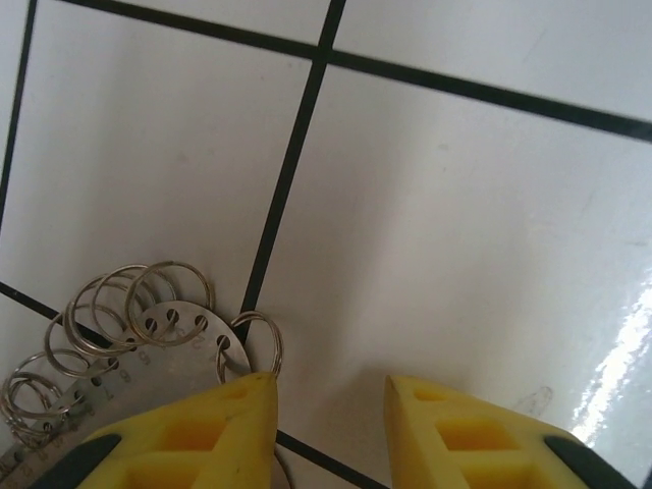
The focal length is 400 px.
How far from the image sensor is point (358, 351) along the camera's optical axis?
10.2cm

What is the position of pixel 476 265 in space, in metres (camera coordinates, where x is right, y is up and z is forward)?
(0.035, -0.004, 0.091)

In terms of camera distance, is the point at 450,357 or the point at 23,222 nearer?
the point at 450,357

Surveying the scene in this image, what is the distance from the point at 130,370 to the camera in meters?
0.12

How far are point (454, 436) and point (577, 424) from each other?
35 millimetres

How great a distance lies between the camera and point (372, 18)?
0.308 feet

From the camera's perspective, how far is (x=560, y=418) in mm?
89

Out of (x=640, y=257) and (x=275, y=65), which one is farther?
(x=275, y=65)

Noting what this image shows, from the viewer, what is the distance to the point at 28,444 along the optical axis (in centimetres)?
14.1

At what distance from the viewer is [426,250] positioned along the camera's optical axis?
0.10 meters

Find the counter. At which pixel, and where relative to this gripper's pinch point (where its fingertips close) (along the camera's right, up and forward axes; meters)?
(458, 204), offset (0.029, 0.044, -0.002)

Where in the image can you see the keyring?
(175, 342)

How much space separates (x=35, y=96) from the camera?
129 mm

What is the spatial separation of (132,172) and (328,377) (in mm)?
82

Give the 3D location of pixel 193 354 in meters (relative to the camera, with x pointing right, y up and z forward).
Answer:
(-0.038, -0.031, 0.116)

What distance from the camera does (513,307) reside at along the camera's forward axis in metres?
0.09

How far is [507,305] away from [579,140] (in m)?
0.04

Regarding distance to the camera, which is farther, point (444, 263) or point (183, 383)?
point (183, 383)

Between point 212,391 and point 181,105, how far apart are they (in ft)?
0.25
